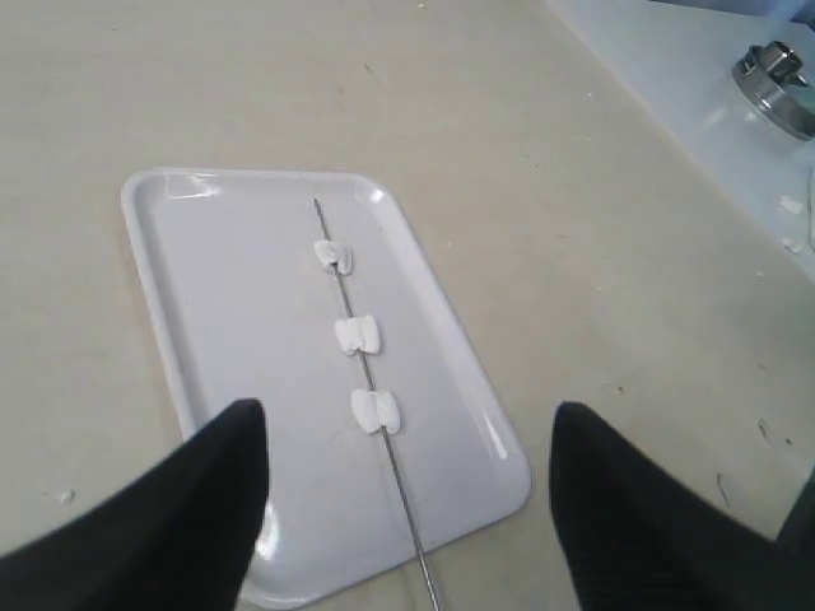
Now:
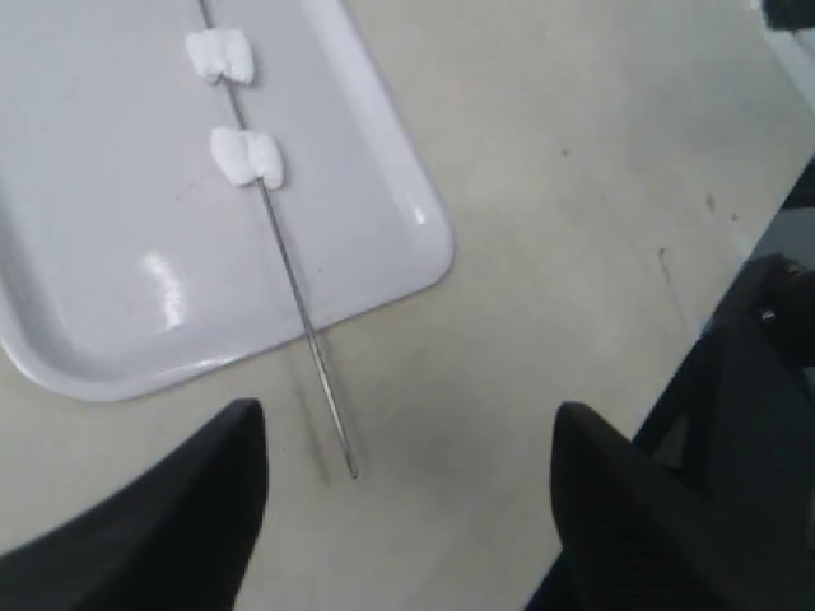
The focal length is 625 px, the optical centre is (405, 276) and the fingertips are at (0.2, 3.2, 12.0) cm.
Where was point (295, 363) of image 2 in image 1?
[410, 580]
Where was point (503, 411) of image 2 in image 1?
out of view
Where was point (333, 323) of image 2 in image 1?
[438, 546]
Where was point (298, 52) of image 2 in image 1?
[409, 326]
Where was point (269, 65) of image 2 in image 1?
[388, 336]
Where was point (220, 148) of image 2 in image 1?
[357, 405]
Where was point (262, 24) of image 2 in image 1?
[385, 308]
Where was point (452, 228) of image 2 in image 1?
[529, 462]
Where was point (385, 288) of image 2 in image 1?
[478, 515]
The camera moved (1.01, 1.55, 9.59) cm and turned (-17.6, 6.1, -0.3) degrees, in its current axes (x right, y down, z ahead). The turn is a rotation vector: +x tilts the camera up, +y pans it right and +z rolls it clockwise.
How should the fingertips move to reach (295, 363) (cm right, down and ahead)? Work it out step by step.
In image 1: (410, 580)
Lens distortion: small
Without the rotation = (410, 580) rotated by (17.6, -6.1, 0.3) degrees = (344, 368)
Shift in x = 344 - 295 = 49 px
Pixels from centre = 344 - 405 = -61 px
Depth = (focal length · move right - pixels from centre · move ahead) / shift = (625 · 1.01 - (-61) · 9.59) / 49 = (631.25 - (-584.99)) / 49 = 1216.24 / 49 = 24.8 cm
Right of the camera = (x - centre x) · depth / focal length = (295 - 405) · 24.8 / 625 = -4.4 cm
Down from the camera = (y - centre y) · depth / focal length = (363 - 276) · 24.8 / 625 = 3.5 cm
Offset = (right, down, depth) - fingertips = (-4.4, 3.5, 24.8) - (0.2, 3.2, 12.0) = (-4.6, 0.3, 12.8) cm
Between the fingers? no
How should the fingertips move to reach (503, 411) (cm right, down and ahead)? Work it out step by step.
In image 1: out of view, so can't triangulate
Depth by eye ≈ 30.1 cm
Right of the camera = (x - centre x) · depth / focal length = (503 - 405) · 30.1 / 625 = 4.7 cm
Down from the camera = (y - centre y) · depth / focal length = (411 - 276) · 30.1 / 625 = 6.5 cm
Offset = (right, down, depth) - fingertips = (4.7, 6.5, 30.1) - (0.2, 3.2, 12.0) = (4.5, 3.3, 18.1) cm
Between the fingers? no
